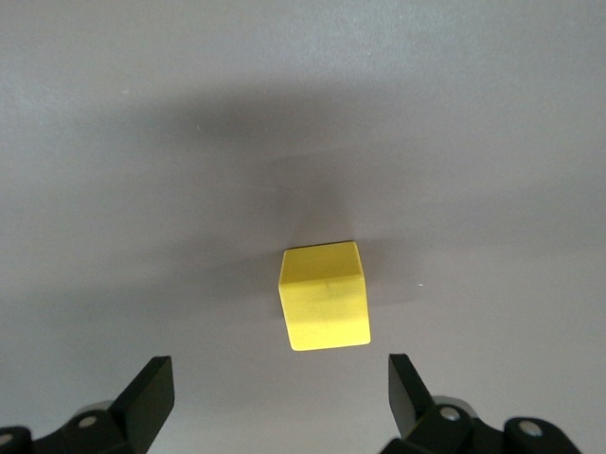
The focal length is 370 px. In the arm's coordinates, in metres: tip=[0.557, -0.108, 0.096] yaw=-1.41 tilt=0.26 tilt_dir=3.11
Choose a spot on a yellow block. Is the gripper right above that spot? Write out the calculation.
Yellow block: at (325, 296)
Going straight down, the gripper lands at: (289, 303)
Offset right in the picture ≈ 0.020 m
Offset up in the picture ≈ 0.005 m
Picture right, in the arm's axes = (cos(yaw), sin(yaw)) = (cos(-1.41), sin(-1.41)) = (0.160, -0.987)
Picture up, in the arm's axes = (-sin(yaw), cos(yaw)) = (0.987, 0.160)
Move = offset right × picture right + offset up × picture up = 0.020 × (0.160, -0.987) + 0.005 × (0.987, 0.160) = (0.008, -0.019) m
Target = tip + move = (0.557, -0.108) + (0.008, -0.019) = (0.565, -0.127) m
Length of the move = √(0.008² + (-0.019)²) = 0.021 m
Lined up (within 0.02 m)? 0.021 ≥ 0.02, so no
